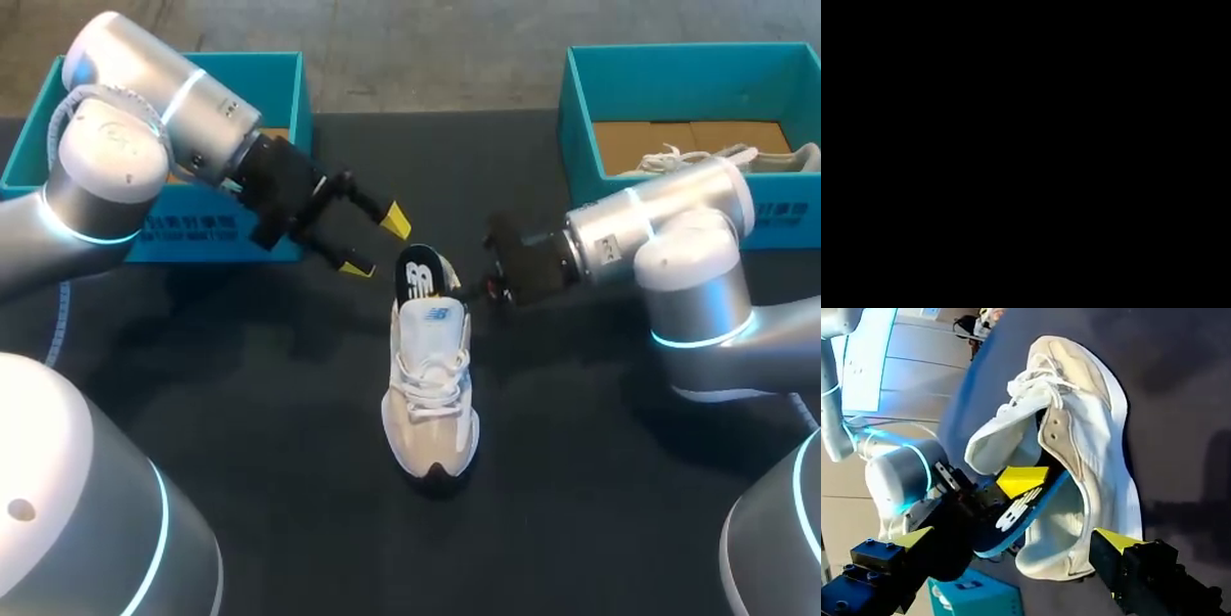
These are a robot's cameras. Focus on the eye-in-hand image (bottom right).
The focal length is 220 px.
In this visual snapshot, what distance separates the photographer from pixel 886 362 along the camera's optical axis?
192.3 centimetres

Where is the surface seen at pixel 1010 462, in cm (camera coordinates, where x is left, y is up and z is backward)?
(1.4, 0.0, -19.5)

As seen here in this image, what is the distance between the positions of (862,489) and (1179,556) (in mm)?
2344

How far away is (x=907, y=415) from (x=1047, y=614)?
7.289ft

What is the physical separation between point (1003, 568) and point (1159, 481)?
14.87 inches

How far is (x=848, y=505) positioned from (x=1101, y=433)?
234.0 centimetres

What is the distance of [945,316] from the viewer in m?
2.359

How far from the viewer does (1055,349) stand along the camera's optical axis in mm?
222

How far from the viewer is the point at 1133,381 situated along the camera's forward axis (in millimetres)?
205

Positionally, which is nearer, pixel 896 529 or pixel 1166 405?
pixel 1166 405

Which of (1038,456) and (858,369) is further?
(858,369)

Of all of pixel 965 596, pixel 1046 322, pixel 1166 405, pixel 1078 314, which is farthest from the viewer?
pixel 965 596

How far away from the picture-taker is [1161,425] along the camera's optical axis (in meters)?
0.181

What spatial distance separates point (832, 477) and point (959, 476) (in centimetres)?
223.4

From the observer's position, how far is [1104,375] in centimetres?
20.7

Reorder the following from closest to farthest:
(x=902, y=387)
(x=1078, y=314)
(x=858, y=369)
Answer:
(x=1078, y=314) < (x=858, y=369) < (x=902, y=387)

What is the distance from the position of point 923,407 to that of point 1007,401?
79.44 inches

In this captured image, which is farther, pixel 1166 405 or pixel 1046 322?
pixel 1046 322

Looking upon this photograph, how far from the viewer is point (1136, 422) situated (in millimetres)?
205

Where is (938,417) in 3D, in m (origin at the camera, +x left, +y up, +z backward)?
(0.956, 0.485, -2.183)

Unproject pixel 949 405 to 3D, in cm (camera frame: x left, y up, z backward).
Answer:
(31.6, 23.1, -83.2)

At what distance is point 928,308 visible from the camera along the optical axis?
2.209m

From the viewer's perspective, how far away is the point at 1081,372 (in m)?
0.203
